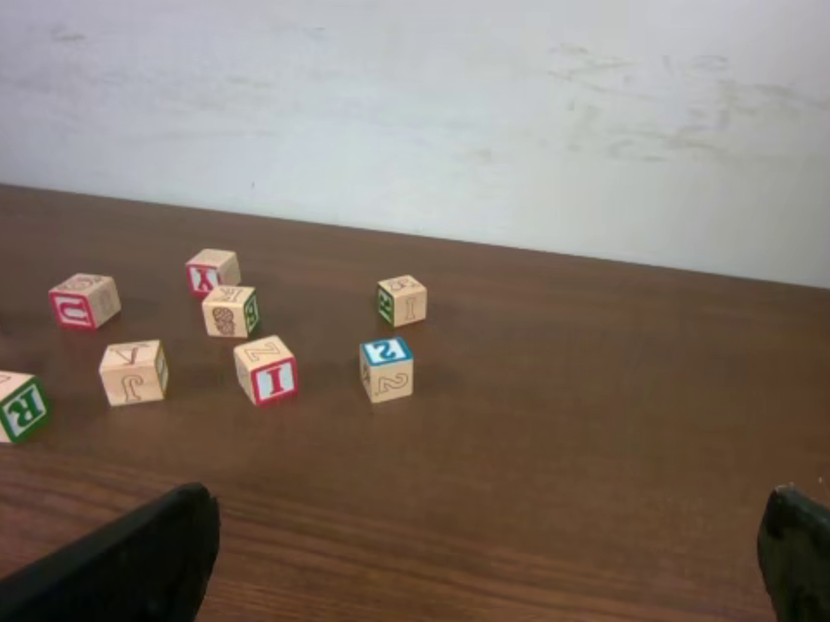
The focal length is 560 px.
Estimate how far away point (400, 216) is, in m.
0.643
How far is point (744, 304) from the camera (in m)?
0.567
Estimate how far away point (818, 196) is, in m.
0.569
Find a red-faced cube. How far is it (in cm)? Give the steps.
Pixel: (85, 303)
Opposite edges: (77, 276), (94, 328)
Apparent size = √((94 − 77)² + (328 − 276)²) = 55 px
True size ≈ 4.3 cm
Depth = focal length × true size ÷ apparent size = 560 × 4.3 ÷ 55 = 43.8 cm
